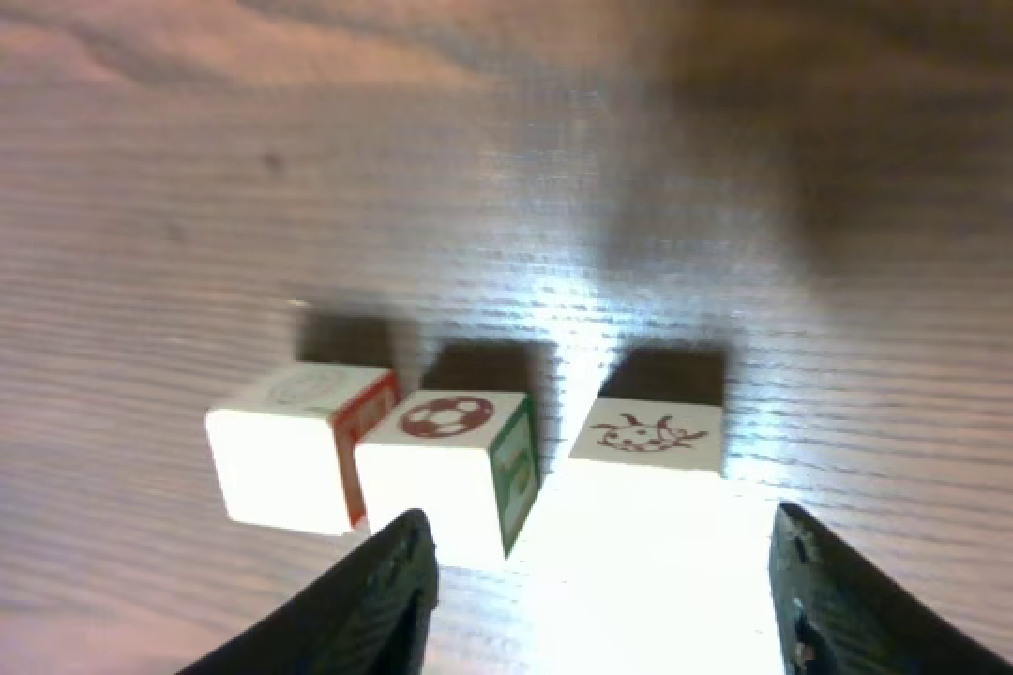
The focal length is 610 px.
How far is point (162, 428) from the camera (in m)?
0.185
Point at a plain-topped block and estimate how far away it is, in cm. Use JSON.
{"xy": [287, 460], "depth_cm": 13.9}
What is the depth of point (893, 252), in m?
0.126
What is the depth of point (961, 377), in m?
0.132
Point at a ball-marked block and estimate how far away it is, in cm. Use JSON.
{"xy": [447, 467], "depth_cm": 13.1}
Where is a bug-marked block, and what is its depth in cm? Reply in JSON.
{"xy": [642, 435], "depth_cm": 13.3}
